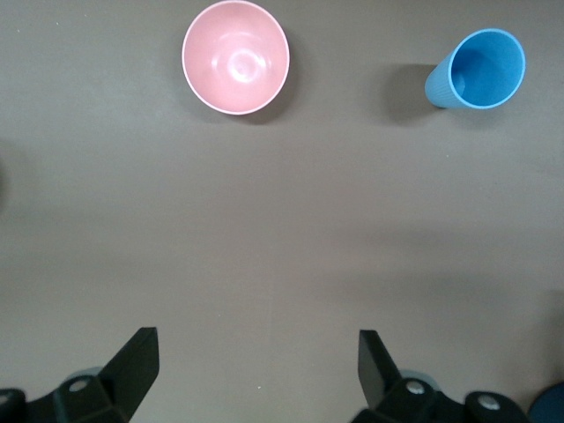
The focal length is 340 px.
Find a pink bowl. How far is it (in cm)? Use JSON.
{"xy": [235, 52], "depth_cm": 46.0}
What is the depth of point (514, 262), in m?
0.509
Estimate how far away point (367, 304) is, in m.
0.530
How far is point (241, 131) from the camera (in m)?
0.491
